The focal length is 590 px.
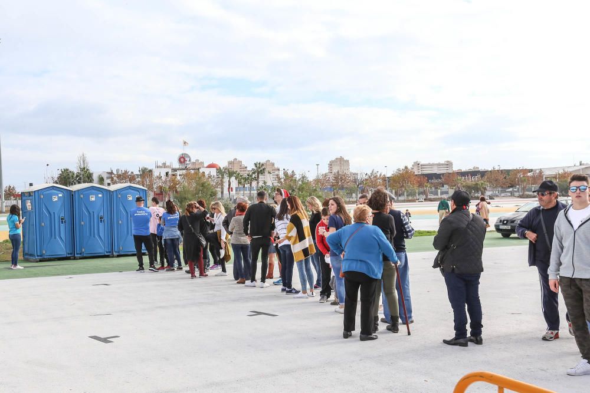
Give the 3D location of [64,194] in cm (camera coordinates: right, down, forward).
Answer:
(-667, -7, 1716)

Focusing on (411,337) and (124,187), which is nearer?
(411,337)

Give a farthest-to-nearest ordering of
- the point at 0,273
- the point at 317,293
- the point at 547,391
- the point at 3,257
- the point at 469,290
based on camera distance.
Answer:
the point at 3,257
the point at 0,273
the point at 317,293
the point at 469,290
the point at 547,391

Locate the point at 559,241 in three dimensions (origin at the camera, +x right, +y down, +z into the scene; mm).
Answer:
(2449, 421, 5500)

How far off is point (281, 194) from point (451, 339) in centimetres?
528

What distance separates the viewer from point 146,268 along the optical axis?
1483 centimetres

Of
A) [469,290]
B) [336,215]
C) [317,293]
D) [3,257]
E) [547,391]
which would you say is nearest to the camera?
[547,391]

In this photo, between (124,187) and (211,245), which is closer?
(211,245)

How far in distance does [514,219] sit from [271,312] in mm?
15112

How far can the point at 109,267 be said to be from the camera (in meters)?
15.3

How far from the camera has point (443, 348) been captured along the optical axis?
6.21 m

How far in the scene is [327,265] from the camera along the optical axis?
927 cm

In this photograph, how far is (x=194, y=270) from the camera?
13922mm

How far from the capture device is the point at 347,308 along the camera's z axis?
690cm

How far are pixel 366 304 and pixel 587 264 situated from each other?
7.95 feet

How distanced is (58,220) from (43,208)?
0.53 m

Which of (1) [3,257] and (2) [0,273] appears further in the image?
(1) [3,257]

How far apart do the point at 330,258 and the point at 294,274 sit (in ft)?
14.4

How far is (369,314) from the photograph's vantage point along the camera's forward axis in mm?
6680

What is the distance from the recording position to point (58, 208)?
17.0 meters

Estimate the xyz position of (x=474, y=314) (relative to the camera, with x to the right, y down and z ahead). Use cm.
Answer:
(192, 127, 634)

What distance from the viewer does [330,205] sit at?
840cm

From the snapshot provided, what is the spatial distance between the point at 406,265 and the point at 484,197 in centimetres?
1540
